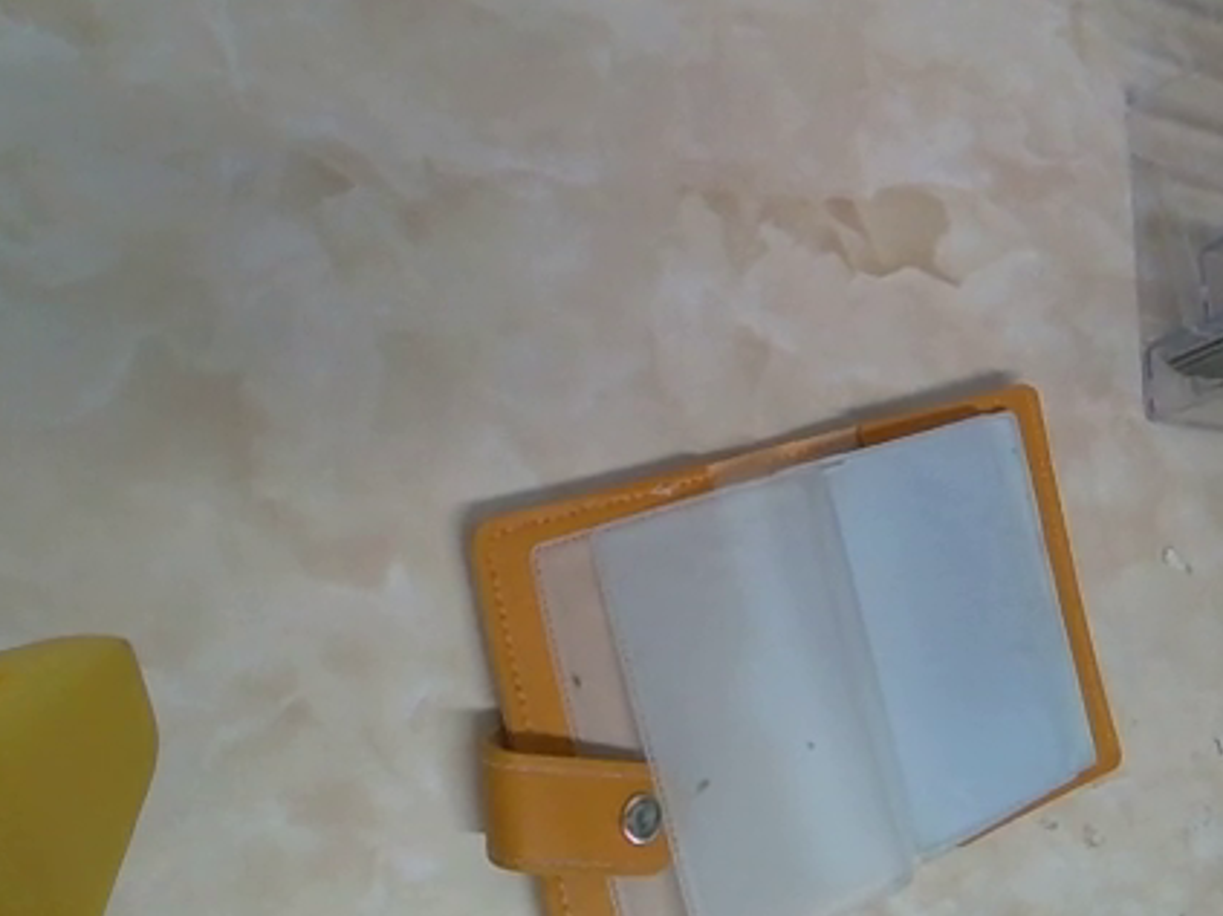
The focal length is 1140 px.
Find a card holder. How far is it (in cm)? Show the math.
Pixel: (825, 634)
Endpoints: (725, 468), (835, 914)
Apparent size = sqrt((835 - 725)**2 + (914 - 468)**2) = 459 px
Real size ~ 10.0 cm
Distance = focal length * real size / apparent size = 1140 * 10.0 / 459 = 24.8 cm
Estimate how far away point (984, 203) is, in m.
0.325
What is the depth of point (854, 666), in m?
0.263
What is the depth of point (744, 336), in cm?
28.0
